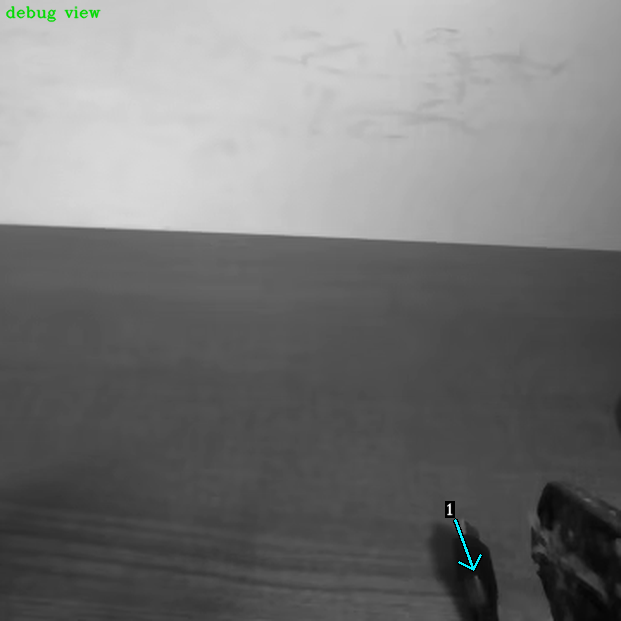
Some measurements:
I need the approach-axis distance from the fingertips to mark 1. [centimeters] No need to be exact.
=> 11 centimetres
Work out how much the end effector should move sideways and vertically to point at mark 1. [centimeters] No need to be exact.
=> right 10 centimetres / down 15 centimetres
